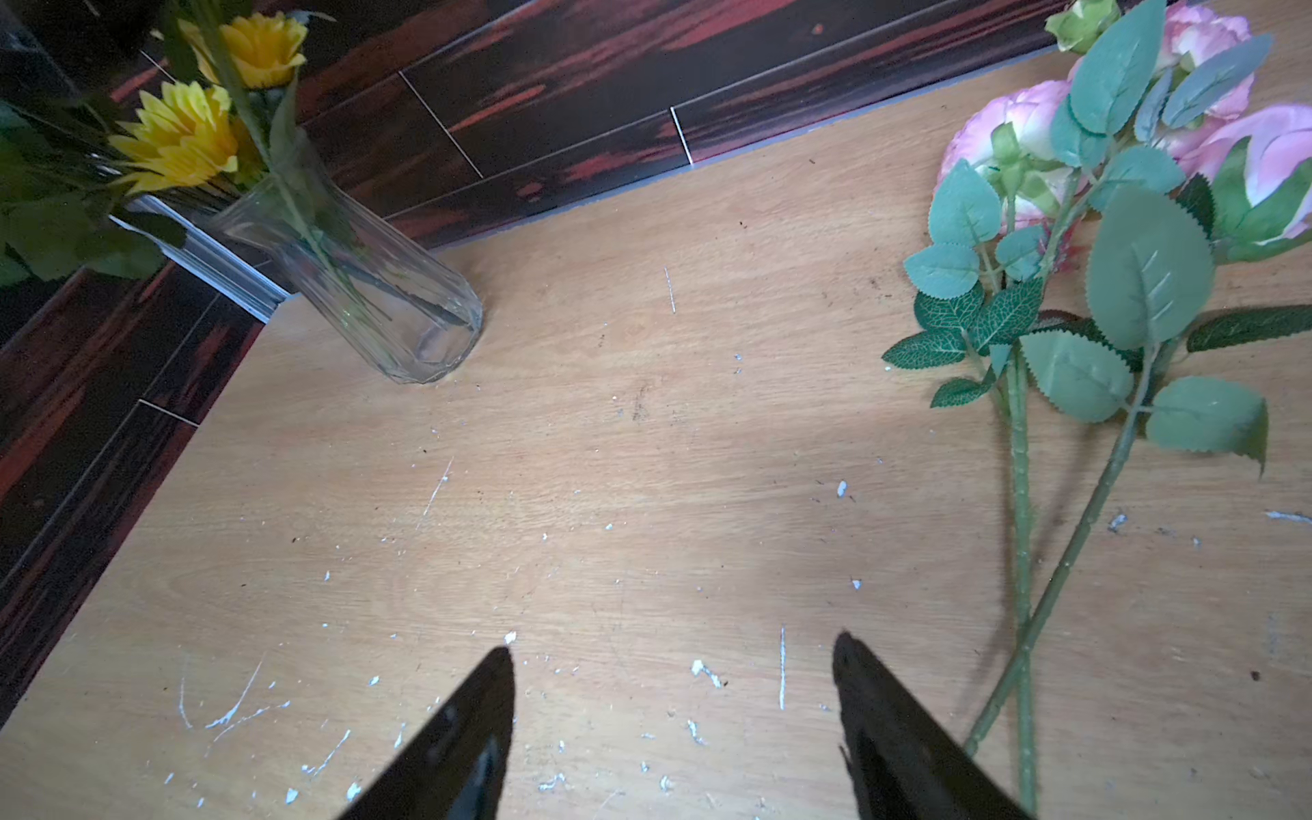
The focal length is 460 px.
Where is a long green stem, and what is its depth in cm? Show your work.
Position in the image: (1018, 664)
Opposite edges: (978, 747), (1150, 376)
Apparent size = √((1150 − 978)² + (747 − 376)²) = 409 px
Physical size ≈ 15.4 cm
Distance from the camera = focal length × physical size / apparent size = 460 × 15.4 / 409 = 17.3 cm
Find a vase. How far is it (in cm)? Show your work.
Position in the image: (393, 300)
Opposite edges: (318, 310), (393, 227)
Apparent size = √((393 − 318)² + (310 − 227)²) = 112 px
Physical size ≈ 8.4 cm
Distance from the camera = focal length × physical size / apparent size = 460 × 8.4 / 112 = 34.5 cm
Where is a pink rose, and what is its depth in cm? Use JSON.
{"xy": [1027, 109], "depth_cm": 25.3}
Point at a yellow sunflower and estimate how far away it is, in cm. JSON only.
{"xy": [180, 146], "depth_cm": 27.1}
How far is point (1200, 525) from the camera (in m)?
0.185
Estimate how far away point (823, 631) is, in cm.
21.6
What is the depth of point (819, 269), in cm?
32.5
